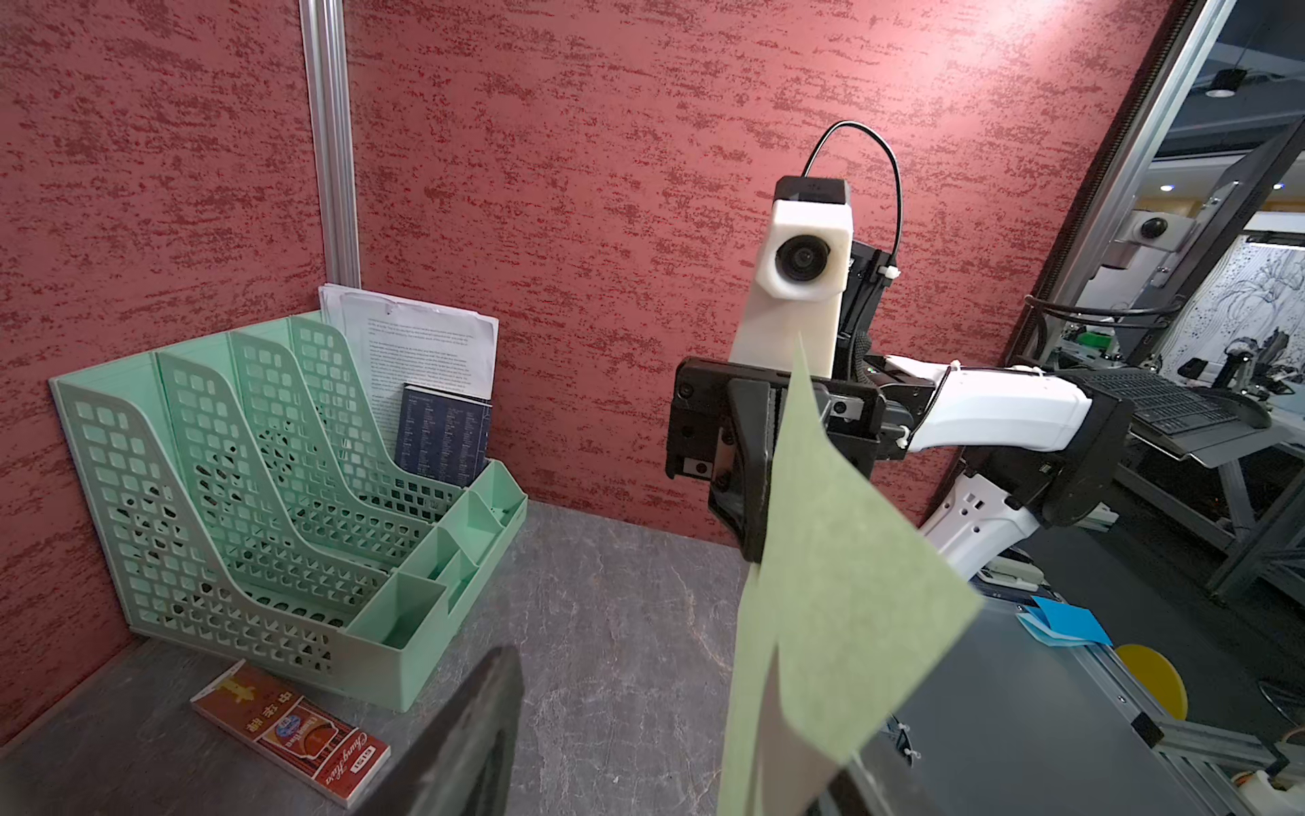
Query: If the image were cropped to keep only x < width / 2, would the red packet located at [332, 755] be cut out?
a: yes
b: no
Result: b: no
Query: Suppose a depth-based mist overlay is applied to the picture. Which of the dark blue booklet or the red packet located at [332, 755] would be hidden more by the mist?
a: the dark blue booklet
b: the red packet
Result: a: the dark blue booklet
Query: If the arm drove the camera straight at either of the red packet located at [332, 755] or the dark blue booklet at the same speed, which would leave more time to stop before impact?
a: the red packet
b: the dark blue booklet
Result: b: the dark blue booklet
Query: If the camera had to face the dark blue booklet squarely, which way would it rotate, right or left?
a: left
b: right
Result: a: left
